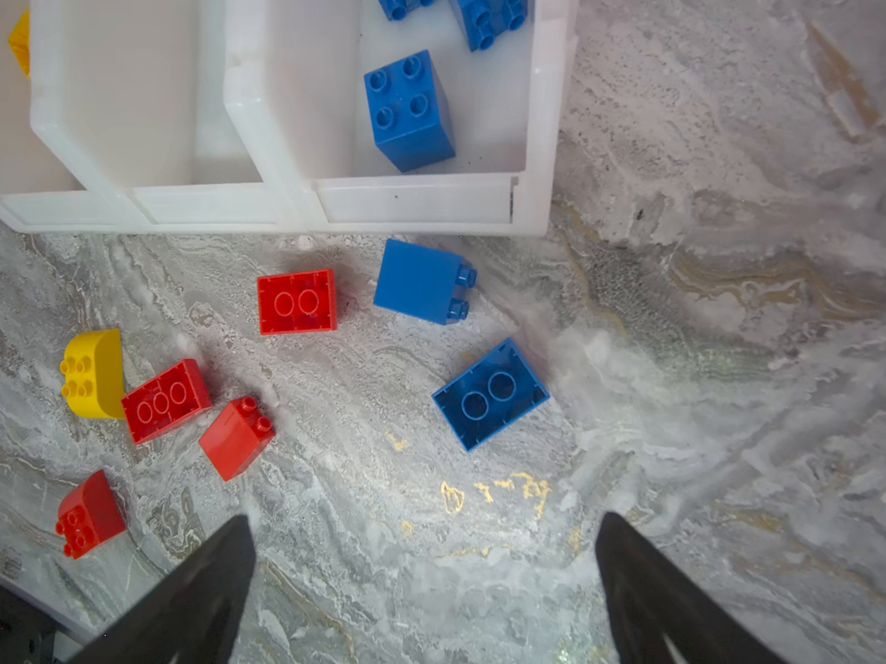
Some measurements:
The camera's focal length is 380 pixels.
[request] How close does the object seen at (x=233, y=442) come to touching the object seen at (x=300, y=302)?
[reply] 4.7 cm.
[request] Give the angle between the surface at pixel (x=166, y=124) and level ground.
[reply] 83°.
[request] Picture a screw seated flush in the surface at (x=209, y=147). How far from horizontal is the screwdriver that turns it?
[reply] 89°.
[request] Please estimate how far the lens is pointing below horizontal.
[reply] 76°.
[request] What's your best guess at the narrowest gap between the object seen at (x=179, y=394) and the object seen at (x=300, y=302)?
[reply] 5.5 cm.
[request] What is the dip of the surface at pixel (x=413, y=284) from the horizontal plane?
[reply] 1°.
